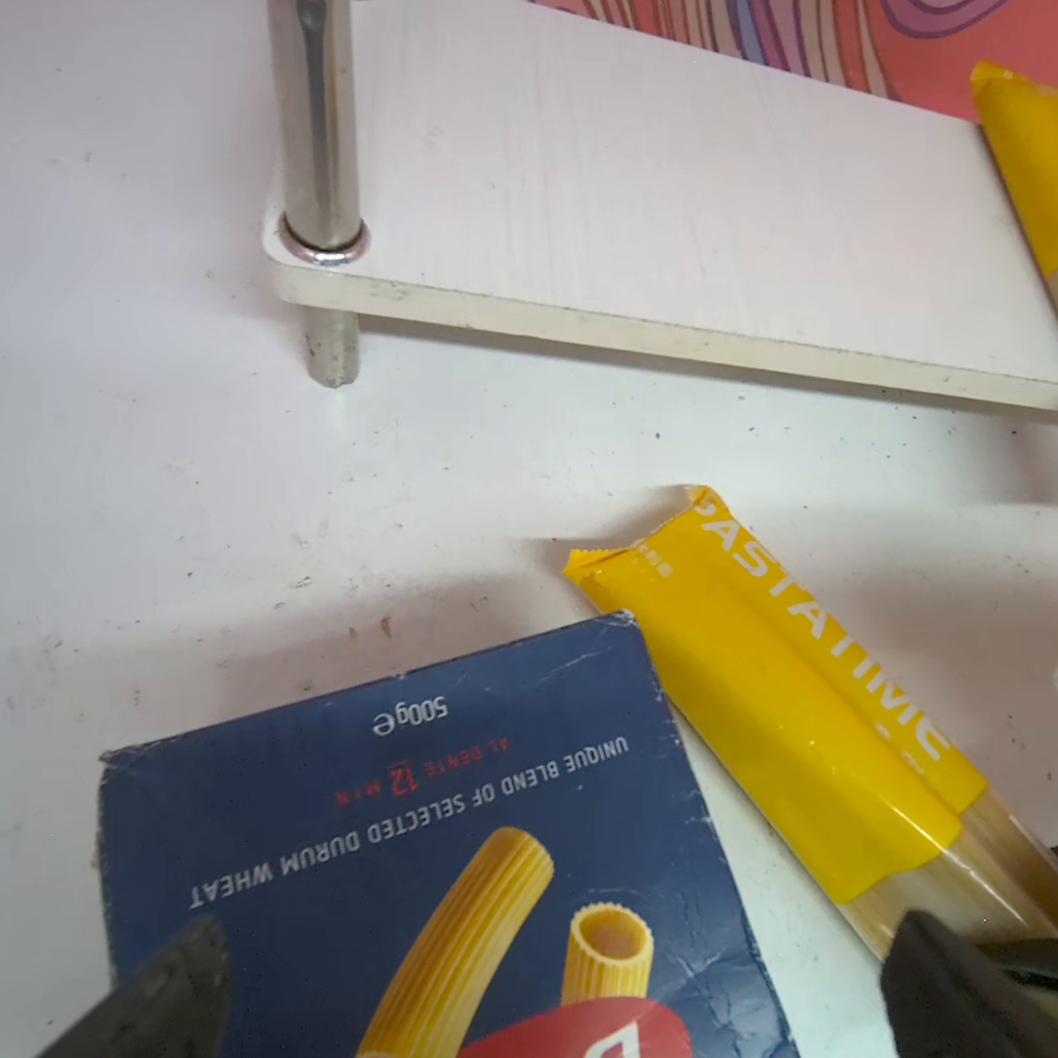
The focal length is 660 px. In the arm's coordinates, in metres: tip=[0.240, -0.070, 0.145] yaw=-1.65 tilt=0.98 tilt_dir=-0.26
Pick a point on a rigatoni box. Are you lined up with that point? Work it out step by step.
Rigatoni box: at (438, 841)
Spot straight below the gripper: (472, 964)
Error right in the picture: about -0.010 m
Error up in the picture: about 0.025 m
Picture right, in the arm's axes = (cos(yaw), sin(yaw)) = (cos(-1.65), sin(-1.65)) = (-0.079, -0.997)
Picture up, in the arm's axes = (-sin(yaw), cos(yaw)) = (0.997, -0.079)
Move = error right * picture right + error up * picture up = -0.010 * (-0.079, -0.997) + 0.025 * (0.997, -0.079) = (0.026, 0.008) m
New position = tip + move = (0.240, -0.070) + (0.026, 0.008) = (0.266, -0.062) m
Distance to move = sqrt(0.026^2 + 0.008^2) = 0.027 m
Lined up (within 0.02 m)? 0.027 >= 0.02, so no
